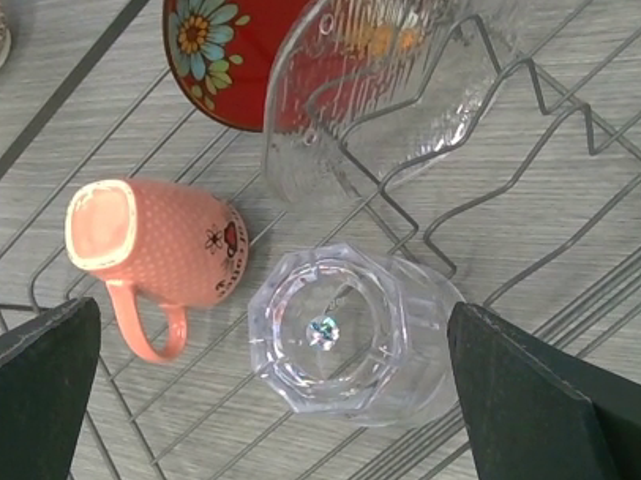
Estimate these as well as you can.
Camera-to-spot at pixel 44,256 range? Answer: 17.7 in
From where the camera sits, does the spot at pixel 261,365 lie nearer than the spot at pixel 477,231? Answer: Yes
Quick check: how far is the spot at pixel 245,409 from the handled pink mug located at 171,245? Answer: 4.7 in
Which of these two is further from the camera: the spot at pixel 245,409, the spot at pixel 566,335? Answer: The spot at pixel 245,409
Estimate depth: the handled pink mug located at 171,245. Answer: 11.7 in
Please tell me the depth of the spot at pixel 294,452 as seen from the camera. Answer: 13.5 in
